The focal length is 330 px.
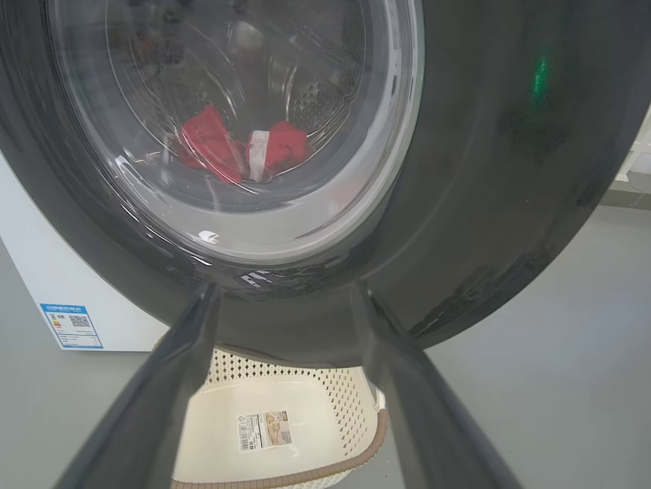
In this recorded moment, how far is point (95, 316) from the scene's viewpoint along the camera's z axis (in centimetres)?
45.5

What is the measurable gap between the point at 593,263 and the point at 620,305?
0.186 m

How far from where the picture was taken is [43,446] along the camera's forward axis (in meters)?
0.395

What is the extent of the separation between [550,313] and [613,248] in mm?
545

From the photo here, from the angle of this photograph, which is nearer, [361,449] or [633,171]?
[361,449]

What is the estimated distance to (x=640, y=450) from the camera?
57.5 cm

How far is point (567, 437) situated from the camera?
0.572 meters

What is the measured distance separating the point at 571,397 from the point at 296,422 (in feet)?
1.734

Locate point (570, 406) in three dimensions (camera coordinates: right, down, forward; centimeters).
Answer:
(45.1, 29.8, 62.5)

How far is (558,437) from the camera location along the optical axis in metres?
0.571

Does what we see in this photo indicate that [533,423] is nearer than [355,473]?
No

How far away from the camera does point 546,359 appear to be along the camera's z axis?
27.98 inches

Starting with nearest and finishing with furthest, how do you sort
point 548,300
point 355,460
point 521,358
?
point 355,460
point 521,358
point 548,300

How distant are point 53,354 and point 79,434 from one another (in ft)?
0.552

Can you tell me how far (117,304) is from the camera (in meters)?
0.445

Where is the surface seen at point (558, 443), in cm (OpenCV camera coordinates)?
(39.0, 33.2, 56.1)

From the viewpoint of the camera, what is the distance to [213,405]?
0.493 m

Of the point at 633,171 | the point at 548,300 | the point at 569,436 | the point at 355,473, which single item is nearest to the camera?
the point at 355,473

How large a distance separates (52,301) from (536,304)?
1009mm

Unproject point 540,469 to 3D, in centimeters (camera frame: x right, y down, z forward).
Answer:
(33.6, 35.1, 51.7)

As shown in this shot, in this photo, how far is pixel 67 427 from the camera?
0.421m

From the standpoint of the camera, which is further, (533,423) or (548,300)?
(548,300)

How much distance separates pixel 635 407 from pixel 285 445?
2.210 feet
